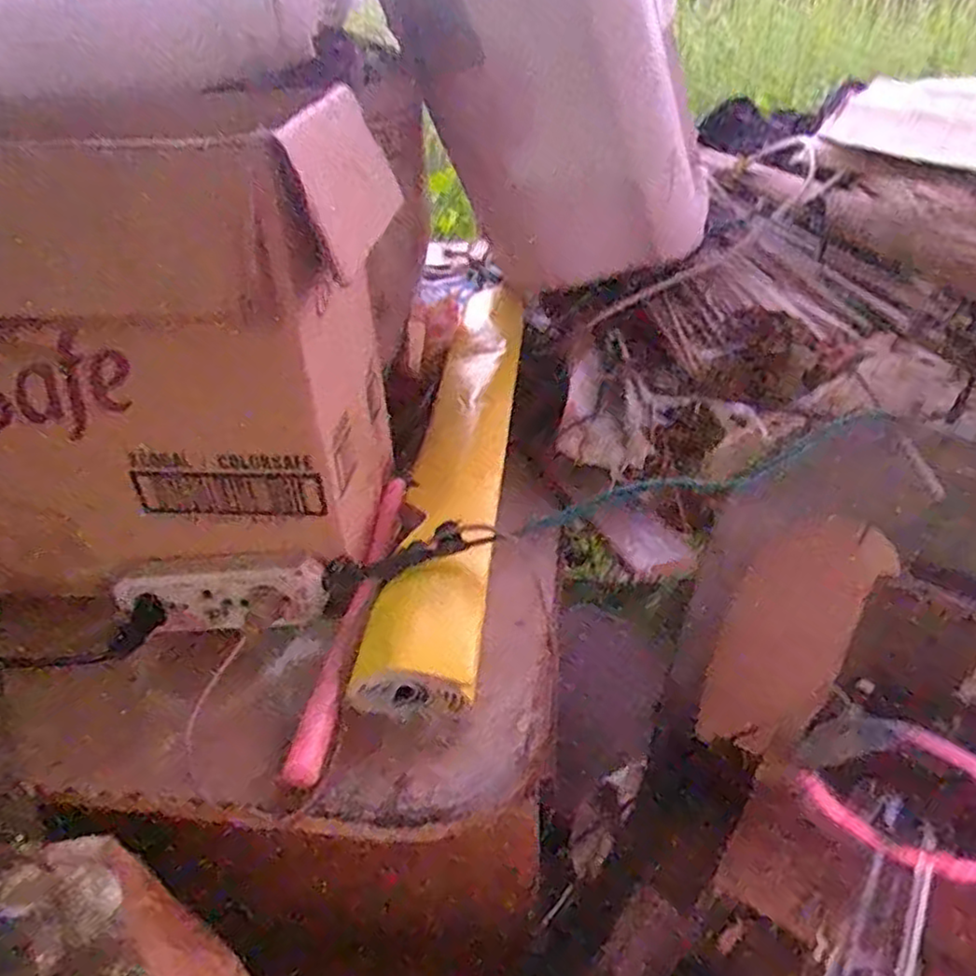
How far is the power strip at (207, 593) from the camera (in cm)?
48.4
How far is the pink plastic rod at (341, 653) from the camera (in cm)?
49.0
